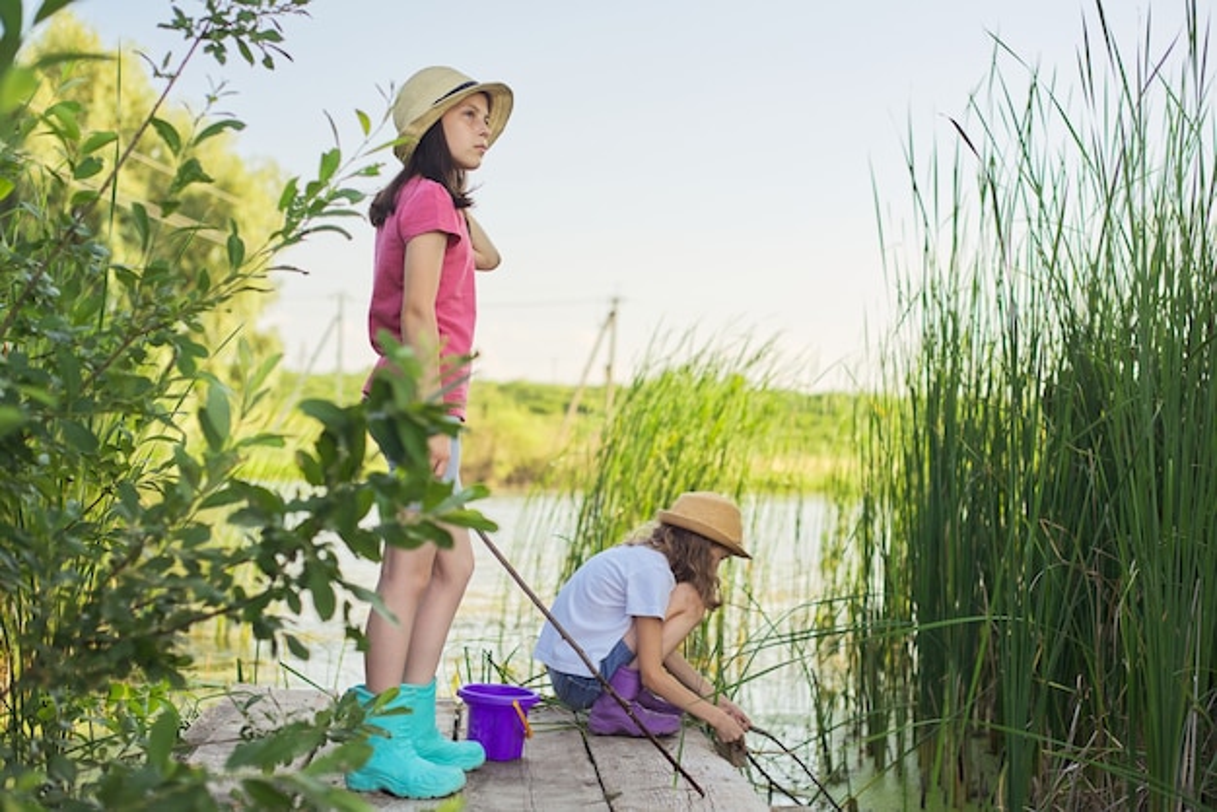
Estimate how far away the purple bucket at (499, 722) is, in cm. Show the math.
Edges: (458, 696), (539, 696)
True span ≈ 15.9 cm
Span in the image = 539 - 458 = 81 px
Focal length ≈ 1380 px
Depth = focal length × true span / span in the image = 1380 × 15.9 / 81 = 270.9 cm
